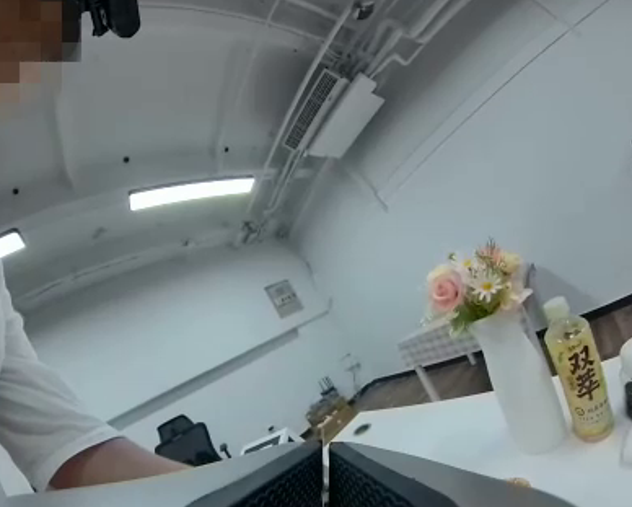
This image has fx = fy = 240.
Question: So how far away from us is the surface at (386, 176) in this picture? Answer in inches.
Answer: Depth: 108.8 in.

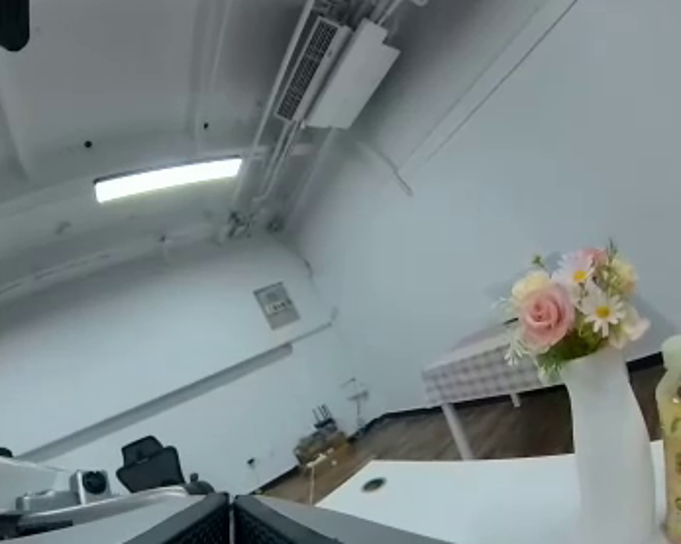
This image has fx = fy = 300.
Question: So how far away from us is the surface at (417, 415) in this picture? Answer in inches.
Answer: Depth: 123.5 in.

